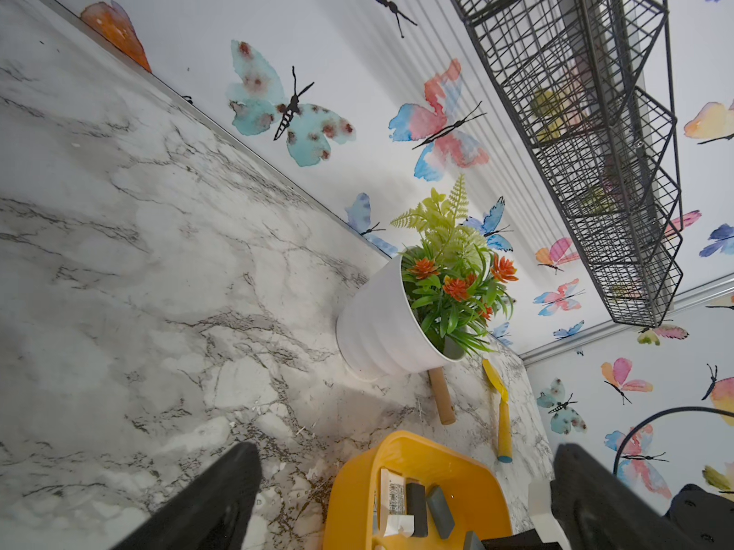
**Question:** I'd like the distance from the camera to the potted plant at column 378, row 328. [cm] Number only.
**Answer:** 31.1

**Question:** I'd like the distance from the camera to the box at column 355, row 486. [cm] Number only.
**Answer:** 24.0

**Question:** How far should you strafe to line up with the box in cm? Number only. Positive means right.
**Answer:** -3.8

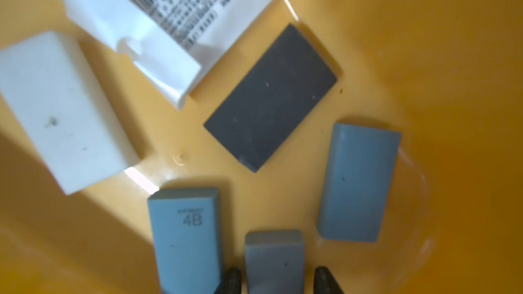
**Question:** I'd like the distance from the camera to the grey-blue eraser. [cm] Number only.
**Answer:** 8.8

